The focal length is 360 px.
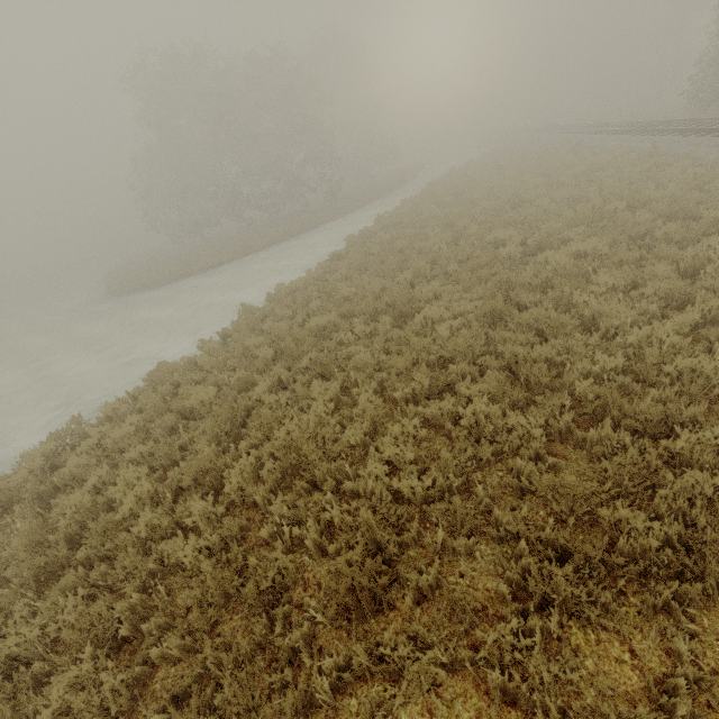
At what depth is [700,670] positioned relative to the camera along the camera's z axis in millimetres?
2770

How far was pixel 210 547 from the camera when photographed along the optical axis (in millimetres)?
4902

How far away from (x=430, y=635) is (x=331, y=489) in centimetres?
227

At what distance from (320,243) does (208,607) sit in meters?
22.8

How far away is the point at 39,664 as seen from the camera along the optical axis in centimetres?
400

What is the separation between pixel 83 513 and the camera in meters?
5.77

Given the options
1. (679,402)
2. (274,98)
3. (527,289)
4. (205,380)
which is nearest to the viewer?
(679,402)

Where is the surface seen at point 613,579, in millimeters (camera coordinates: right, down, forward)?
(2328, 2009, 3289)

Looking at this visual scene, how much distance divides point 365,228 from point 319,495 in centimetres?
1835

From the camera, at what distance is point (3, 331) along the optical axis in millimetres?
31609

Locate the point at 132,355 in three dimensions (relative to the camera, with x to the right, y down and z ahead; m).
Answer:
(-9.54, -0.16, 15.08)

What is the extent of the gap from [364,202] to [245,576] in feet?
113

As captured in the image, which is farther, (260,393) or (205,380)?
(205,380)

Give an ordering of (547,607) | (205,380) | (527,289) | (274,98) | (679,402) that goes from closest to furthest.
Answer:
(547,607) → (679,402) → (527,289) → (205,380) → (274,98)

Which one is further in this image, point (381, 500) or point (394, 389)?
point (394, 389)

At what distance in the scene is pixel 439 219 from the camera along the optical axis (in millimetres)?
16781

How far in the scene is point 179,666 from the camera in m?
3.84

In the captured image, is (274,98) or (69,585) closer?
(69,585)

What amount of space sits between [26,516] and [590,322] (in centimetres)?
1085
